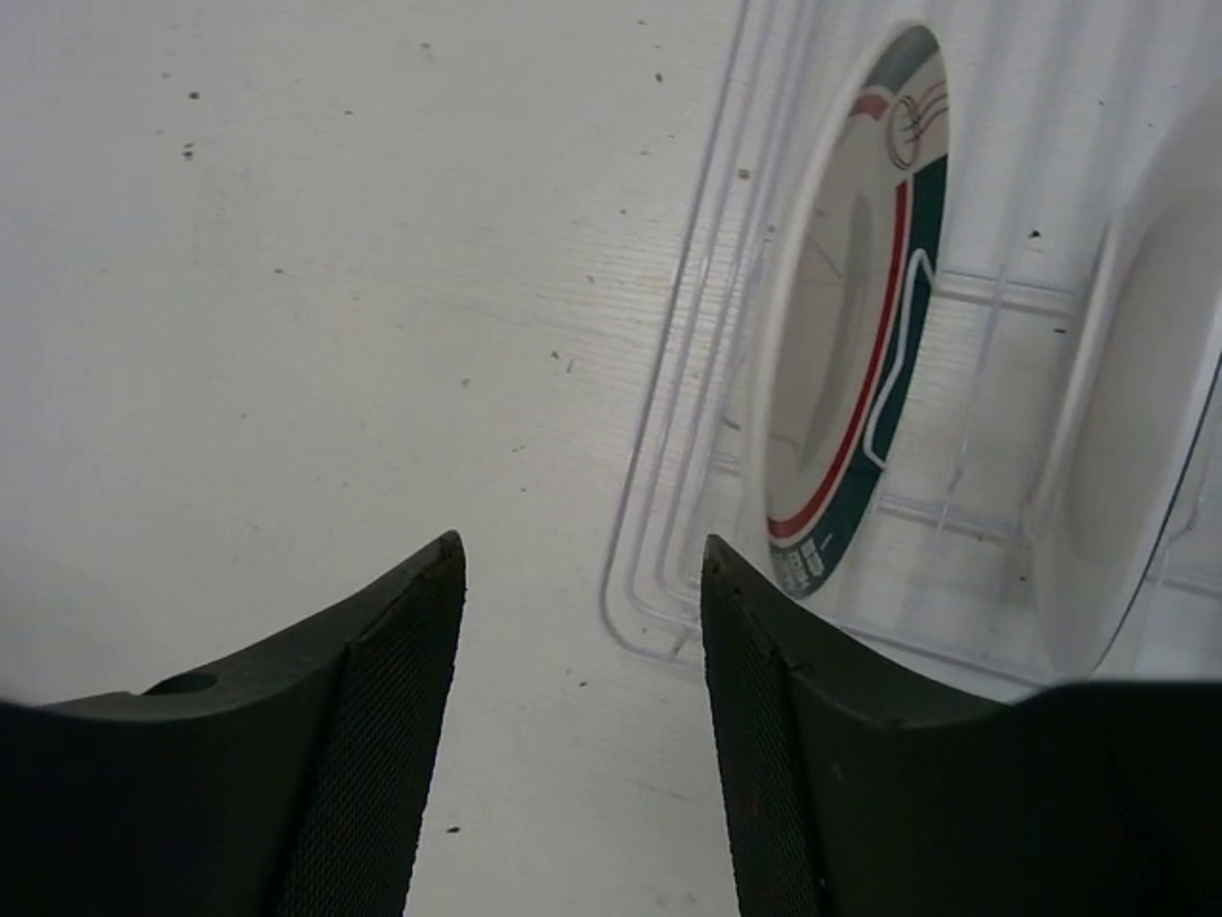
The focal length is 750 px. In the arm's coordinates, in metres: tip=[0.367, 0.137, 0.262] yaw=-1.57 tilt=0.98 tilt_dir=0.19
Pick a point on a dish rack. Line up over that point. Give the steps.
Dish rack: at (659, 501)
Going straight down, the gripper lands at: (728, 531)
Offset right in the picture ~ -0.036 m
Offset up in the picture ~ 0.016 m
Picture right, in the arm's axes = (cos(yaw), sin(yaw)) = (cos(-1.57), sin(-1.57)) = (0.001, -1.000)
Picture up, in the arm's axes = (-sin(yaw), cos(yaw)) = (1.000, 0.001)
Move = offset right * picture right + offset up * picture up = -0.036 * (0.001, -1.000) + 0.016 * (1.000, 0.001) = (0.016, 0.036) m
Goal = tip + move = (0.367, 0.137) + (0.016, 0.036) = (0.383, 0.173) m
Distance to move = sqrt(0.016**2 + 0.036**2) = 0.039 m
Lined up before the move (within 0.02 m)? 0.039 >= 0.02, so no
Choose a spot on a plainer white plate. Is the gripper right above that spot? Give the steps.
Plainer white plate: at (1129, 419)
Going straight down, the gripper lands at: (728, 531)
Offset right in the picture ~ 0.119 m
Offset up in the picture ~ 0.032 m
Picture right, in the arm's axes = (cos(yaw), sin(yaw)) = (cos(-1.57), sin(-1.57)) = (0.001, -1.000)
Picture up, in the arm's axes = (-sin(yaw), cos(yaw)) = (1.000, 0.001)
Move = offset right * picture right + offset up * picture up = 0.119 * (0.001, -1.000) + 0.032 * (1.000, 0.001) = (0.032, -0.119) m
Goal = tip + move = (0.367, 0.137) + (0.032, -0.119) = (0.399, 0.018) m
Distance to move = sqrt(0.032**2 + (-0.119)**2) = 0.123 m
Lined up (within 0.02 m)? 0.123 >= 0.02, so no
